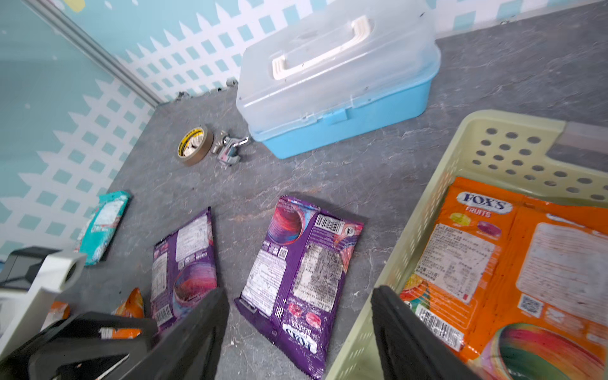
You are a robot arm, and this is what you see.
> Direction in the image for moving the basket located at (501, 143) to the purple candy bag located at (288, 300)? Answer up or down.
down
> With respect to the tape roll located at (197, 141), is the basket located at (501, 143) on the right or the left as seen in the photo?
right
> hey, quick one: if someone slid the basket located at (501, 143) over to the tape roll located at (197, 141), would it be getting closer to the camera or farther from it?
farther
